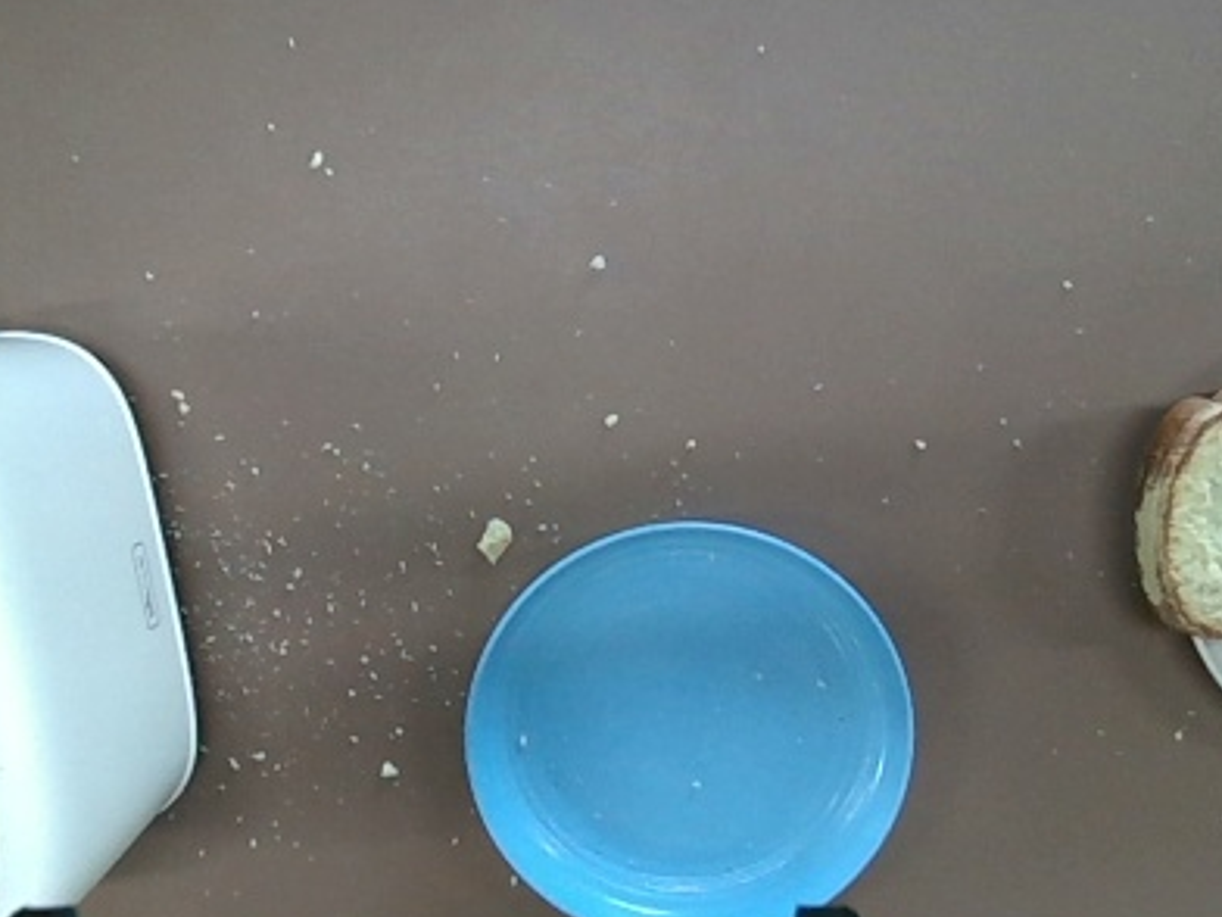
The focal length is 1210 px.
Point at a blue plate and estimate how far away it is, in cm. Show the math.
Pixel: (690, 740)
Endpoints: (466, 734), (911, 734)
Span in pixels = 911 - 466 = 445 px
Real span ≈ 19.7 cm
Depth = focal length · real span / span in pixels = 1210 · 19.7 / 445 = 53.6 cm
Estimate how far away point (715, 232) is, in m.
0.524
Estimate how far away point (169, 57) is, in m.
0.524
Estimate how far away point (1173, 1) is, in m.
0.500
